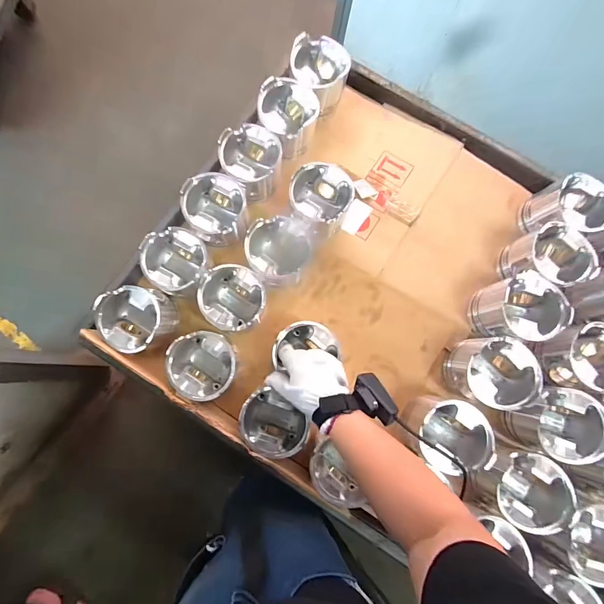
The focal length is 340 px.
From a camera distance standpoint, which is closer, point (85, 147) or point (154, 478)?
point (85, 147)

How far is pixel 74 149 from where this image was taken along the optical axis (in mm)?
1177

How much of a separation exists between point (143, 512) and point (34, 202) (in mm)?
1299

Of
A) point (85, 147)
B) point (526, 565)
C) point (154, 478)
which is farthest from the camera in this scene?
point (154, 478)

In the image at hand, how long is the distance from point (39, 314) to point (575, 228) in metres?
1.59

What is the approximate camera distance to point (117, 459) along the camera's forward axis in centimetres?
128.3

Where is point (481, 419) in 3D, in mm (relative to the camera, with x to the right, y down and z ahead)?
(276, 184, 554)

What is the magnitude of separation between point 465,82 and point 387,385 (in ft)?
4.00

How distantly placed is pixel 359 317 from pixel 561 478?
38.4 cm

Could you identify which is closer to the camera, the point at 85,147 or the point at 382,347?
the point at 382,347

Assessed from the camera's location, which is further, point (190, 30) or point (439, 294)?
point (190, 30)

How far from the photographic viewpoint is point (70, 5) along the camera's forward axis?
1001 millimetres

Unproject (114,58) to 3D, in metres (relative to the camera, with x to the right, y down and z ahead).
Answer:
(-0.633, -0.813, 1.111)

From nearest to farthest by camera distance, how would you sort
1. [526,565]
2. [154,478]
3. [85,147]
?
1. [526,565]
2. [85,147]
3. [154,478]

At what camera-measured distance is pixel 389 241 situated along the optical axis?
69.0cm

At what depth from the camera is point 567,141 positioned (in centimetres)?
143.9

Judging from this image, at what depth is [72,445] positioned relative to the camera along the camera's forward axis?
1.19m

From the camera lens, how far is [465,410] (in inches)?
22.12

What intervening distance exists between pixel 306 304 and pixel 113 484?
1.22 m

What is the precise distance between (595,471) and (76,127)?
1.64 meters

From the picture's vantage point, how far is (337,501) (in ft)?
1.71

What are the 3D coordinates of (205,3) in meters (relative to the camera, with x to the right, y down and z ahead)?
(-0.338, -1.029, 1.179)

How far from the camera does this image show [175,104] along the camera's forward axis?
1.32 meters
